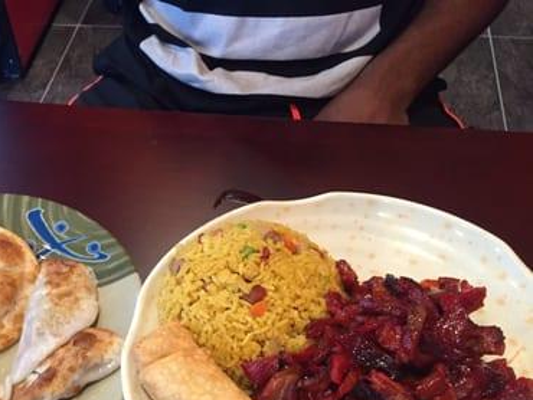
object width the yellow fried rice: 4.3 inches
